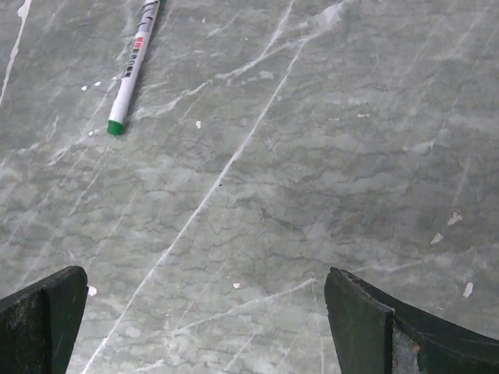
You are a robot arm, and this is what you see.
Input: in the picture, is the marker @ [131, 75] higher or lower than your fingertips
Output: Higher
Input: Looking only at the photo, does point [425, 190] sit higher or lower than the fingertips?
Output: Higher
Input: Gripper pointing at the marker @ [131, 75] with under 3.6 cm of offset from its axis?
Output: No
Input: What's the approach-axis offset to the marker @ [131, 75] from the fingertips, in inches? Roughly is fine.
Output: 7 in
